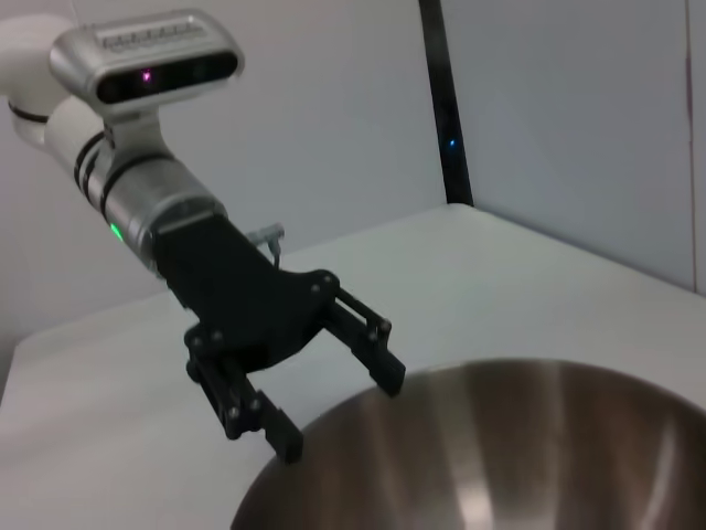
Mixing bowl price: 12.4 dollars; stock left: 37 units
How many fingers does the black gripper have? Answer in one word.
Two
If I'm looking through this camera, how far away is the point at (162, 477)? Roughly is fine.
48 cm
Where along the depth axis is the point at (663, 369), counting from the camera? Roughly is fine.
49 cm
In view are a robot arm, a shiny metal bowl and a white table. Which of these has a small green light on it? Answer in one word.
Arm
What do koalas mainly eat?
Eucalyptus leaves
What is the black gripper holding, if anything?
Nothing, it is empty
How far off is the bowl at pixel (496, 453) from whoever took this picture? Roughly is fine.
34 cm
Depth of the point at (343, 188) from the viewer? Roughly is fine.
88 cm
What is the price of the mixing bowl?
The mixing bowl costs 12.4 dollars.
